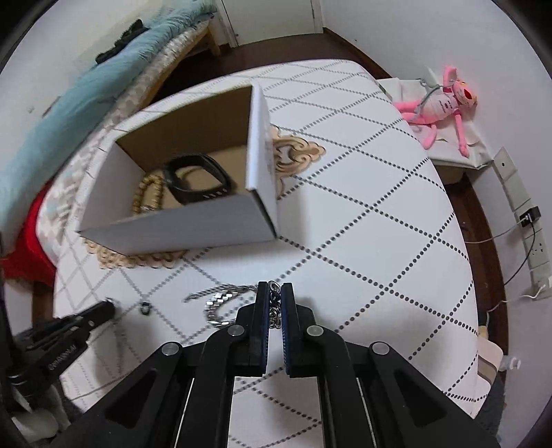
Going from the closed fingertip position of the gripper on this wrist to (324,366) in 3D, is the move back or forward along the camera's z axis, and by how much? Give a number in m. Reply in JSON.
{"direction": "back", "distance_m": 0.070}

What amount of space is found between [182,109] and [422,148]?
0.825 ft

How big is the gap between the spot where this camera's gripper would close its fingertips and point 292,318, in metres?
0.044

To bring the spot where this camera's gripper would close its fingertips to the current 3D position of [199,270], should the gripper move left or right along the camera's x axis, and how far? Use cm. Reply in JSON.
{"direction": "left", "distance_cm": 6.5}

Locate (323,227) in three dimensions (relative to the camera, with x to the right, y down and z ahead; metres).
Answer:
(0.039, -0.005, 0.166)

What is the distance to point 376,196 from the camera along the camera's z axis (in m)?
0.167

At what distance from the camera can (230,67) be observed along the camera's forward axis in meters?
1.221

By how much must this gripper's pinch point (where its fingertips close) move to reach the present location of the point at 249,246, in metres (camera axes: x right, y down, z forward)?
(-0.021, -0.027, 0.043)

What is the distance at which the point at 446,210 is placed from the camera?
14.8 centimetres

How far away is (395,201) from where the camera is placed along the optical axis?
162 mm

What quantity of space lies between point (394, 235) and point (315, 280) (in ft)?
0.243

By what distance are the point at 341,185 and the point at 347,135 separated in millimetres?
68

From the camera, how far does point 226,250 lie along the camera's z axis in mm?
175

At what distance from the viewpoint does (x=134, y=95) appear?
462 mm

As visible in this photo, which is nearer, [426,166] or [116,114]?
[426,166]

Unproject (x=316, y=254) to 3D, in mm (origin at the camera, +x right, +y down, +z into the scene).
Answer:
(32, 15, 159)

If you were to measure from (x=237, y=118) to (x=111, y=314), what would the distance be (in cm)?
23.4

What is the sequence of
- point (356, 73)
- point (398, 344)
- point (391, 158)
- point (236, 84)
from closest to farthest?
point (398, 344)
point (391, 158)
point (356, 73)
point (236, 84)

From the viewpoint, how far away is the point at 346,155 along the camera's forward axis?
0.189m

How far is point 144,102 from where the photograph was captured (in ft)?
1.728

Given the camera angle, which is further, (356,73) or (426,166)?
(356,73)

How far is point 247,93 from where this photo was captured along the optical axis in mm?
158

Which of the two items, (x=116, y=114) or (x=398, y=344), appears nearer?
(x=398, y=344)

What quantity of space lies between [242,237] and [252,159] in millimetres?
66

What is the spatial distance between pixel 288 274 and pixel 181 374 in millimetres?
110

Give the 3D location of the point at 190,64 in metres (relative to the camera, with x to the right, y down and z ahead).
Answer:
(-0.825, -1.656, 1.466)

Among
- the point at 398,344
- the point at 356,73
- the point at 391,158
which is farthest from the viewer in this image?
the point at 356,73
